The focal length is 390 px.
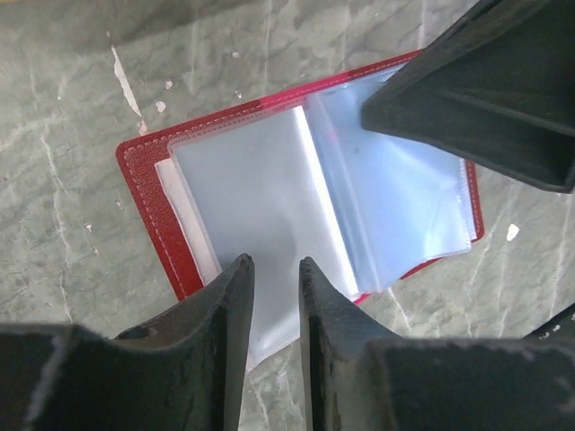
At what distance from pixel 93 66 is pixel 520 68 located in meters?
0.142

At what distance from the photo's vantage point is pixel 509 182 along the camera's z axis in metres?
0.219

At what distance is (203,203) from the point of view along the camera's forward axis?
0.157 meters

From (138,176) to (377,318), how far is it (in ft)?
0.437

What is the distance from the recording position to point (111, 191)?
0.145m

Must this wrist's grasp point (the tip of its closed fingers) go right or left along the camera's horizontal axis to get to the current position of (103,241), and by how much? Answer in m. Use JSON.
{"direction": "left", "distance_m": 0.065}

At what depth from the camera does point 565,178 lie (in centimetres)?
12.4

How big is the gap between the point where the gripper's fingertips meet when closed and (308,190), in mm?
39

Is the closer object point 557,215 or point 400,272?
point 400,272

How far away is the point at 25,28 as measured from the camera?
0.420 ft

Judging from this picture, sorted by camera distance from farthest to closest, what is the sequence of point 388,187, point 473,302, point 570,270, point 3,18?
point 570,270
point 473,302
point 388,187
point 3,18

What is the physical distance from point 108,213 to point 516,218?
0.710 ft

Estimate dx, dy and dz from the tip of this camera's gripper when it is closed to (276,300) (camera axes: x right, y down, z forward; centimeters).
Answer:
(-0.1, 2.0, 2.5)

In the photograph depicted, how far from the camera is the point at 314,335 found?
0.259 feet

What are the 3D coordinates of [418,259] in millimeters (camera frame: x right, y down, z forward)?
(66, 22, 193)

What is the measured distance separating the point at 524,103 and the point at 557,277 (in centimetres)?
17.7

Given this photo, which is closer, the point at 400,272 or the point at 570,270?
the point at 400,272

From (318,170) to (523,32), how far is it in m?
0.088

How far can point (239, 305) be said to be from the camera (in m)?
0.107

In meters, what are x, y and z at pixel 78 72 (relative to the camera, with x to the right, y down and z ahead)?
(-0.073, -0.050, 0.135)

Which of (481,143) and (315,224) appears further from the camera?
(315,224)

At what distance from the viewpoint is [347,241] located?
181 millimetres

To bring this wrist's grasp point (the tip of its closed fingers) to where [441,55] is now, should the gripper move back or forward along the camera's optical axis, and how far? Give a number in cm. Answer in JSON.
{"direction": "back", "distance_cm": 2.2}

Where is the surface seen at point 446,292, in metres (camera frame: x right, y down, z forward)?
(0.088, 0.043, 0.213)

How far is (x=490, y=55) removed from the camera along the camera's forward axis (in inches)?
4.71

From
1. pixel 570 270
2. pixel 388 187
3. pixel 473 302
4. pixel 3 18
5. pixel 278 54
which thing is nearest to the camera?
pixel 3 18

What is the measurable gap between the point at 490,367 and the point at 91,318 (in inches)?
5.95
